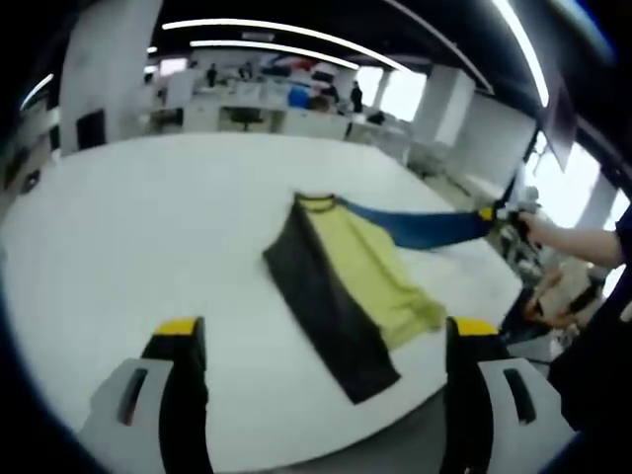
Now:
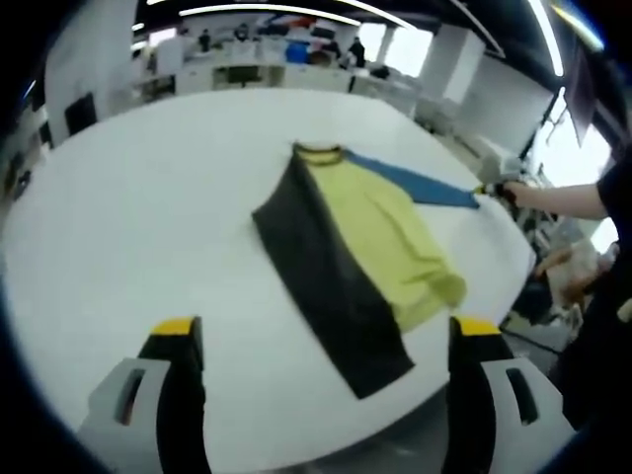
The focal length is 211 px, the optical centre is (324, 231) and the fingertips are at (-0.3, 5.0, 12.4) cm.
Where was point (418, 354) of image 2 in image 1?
[403, 368]
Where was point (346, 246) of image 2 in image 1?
[339, 279]
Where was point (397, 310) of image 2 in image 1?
[384, 331]
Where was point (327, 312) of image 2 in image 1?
[325, 333]
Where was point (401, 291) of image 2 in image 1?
[387, 316]
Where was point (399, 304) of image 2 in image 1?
[386, 326]
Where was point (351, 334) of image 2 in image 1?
[345, 350]
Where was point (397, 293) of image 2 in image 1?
[383, 317]
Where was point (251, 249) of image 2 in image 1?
[260, 282]
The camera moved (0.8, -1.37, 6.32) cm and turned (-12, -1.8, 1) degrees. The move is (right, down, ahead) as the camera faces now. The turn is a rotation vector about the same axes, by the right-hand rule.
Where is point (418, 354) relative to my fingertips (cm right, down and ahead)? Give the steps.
Match in image 1: (403, 368)
Lens distortion: too large to triangulate
Estimated depth: about 23.0 cm
Right of the camera: about 12.8 cm
Down from the camera: about 16.8 cm
Offset = (right, down, depth) - fingertips = (12.8, 16.8, 23.0) - (-0.3, 5.0, 12.4) = (13.1, 11.8, 10.6) cm
If I closed now, would that point be between the fingertips? no
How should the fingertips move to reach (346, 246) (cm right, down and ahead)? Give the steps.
Match in image 1: (339, 279)
Lens distortion: too large to triangulate
Estimated depth: about 31.3 cm
Right of the camera = (x - centre x) * depth / focal length = (346 - 324) * 31.3 / 211 = 3.3 cm
Down from the camera = (y - centre y) * depth / focal length = (246 - 231) * 31.3 / 211 = 2.2 cm
Offset = (right, down, depth) - fingertips = (3.3, 2.2, 31.3) - (-0.3, 5.0, 12.4) = (3.6, -2.8, 18.9) cm
If I closed now, would that point be between the fingertips? no
